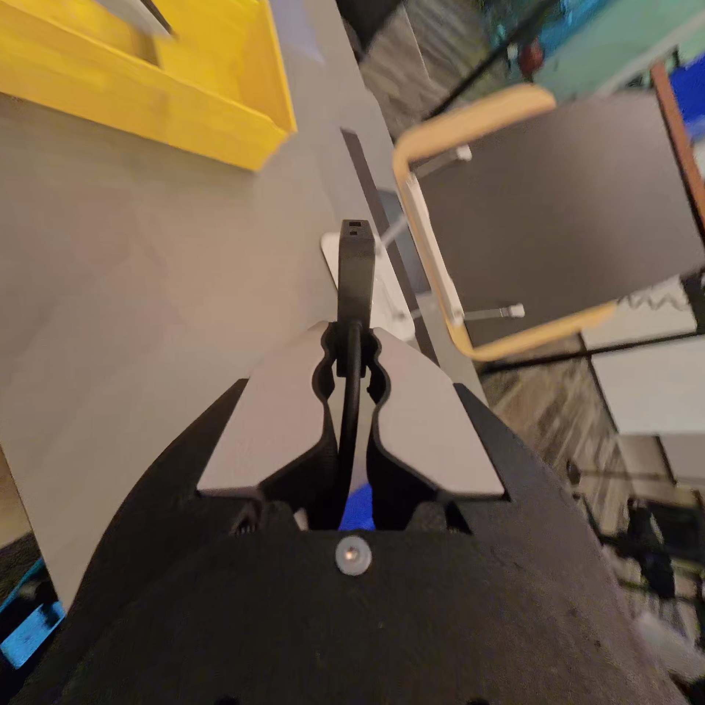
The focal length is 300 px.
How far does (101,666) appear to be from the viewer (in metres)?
0.038

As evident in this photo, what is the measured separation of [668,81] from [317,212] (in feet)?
4.935

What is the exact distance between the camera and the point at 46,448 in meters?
0.256

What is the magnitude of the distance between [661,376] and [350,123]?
468.2 centimetres

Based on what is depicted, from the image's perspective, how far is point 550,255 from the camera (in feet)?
1.336

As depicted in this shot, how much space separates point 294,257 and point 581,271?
0.413 m

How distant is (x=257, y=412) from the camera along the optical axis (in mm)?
81

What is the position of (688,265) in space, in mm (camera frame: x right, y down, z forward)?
(501, -130, 441)

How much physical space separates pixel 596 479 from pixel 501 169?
4.055 metres

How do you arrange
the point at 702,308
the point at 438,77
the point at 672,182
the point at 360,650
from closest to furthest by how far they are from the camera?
the point at 360,650 < the point at 672,182 < the point at 702,308 < the point at 438,77

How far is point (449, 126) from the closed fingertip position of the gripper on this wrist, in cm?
42.7

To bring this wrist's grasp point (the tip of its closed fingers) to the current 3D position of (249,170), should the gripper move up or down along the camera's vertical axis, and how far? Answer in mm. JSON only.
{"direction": "up", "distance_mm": 269}

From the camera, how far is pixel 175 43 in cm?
41.9

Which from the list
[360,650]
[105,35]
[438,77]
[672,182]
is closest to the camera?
[360,650]

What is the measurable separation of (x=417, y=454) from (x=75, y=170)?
1.470ft

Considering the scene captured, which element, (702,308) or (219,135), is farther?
(702,308)

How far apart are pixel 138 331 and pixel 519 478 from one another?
36.9 centimetres

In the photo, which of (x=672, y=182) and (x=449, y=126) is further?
(x=672, y=182)

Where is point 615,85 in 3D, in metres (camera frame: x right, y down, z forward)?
(2.500, -2.539, 2.807)

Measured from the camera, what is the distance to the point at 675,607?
12.328 ft

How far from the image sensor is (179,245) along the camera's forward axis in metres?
0.363

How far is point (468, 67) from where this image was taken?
3.560 metres

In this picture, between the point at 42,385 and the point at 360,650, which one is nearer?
the point at 360,650

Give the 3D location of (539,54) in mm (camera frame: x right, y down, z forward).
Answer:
(2930, -4671, 4642)

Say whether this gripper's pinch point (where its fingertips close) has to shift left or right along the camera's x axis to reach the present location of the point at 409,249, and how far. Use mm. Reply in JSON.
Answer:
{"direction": "right", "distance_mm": 131}

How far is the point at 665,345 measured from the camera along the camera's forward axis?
337.5cm

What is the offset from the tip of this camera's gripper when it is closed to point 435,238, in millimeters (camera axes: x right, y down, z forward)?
(114, -147, 264)
